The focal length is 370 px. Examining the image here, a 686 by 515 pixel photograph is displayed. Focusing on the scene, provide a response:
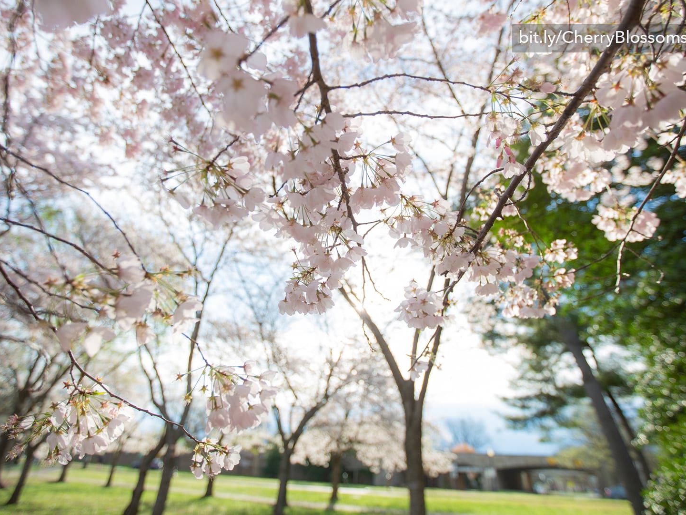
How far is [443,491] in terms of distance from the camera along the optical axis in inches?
815

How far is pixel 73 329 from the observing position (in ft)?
2.97

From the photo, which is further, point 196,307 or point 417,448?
point 417,448

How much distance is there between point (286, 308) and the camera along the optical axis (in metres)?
1.47

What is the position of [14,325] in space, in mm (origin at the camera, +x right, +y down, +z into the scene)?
(-8077, 1682, 9074)

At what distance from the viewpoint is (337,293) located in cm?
472

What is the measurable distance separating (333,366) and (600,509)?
1248 cm

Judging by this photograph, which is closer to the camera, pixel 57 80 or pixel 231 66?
pixel 231 66

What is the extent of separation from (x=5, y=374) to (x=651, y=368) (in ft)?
46.7

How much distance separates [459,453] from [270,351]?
25.9 m

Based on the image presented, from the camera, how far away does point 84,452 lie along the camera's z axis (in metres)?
1.25

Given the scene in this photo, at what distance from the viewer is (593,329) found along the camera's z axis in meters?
6.03

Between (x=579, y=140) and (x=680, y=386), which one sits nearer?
(x=579, y=140)

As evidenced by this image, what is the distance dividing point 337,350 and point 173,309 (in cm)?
702

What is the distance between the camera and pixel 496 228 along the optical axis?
3488 mm

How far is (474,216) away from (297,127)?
1478 millimetres

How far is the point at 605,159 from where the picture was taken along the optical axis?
3.98 feet

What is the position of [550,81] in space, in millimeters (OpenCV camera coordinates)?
(911, -770, 1603)

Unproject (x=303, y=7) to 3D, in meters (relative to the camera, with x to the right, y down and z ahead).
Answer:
(-0.08, -0.53, 0.79)

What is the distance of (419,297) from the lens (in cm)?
164

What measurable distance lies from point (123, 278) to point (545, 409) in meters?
13.2

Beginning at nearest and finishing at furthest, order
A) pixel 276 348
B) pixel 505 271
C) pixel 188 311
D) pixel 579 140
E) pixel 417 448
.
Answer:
pixel 188 311, pixel 579 140, pixel 505 271, pixel 417 448, pixel 276 348

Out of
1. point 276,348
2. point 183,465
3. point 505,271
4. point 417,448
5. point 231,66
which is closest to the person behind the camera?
point 231,66
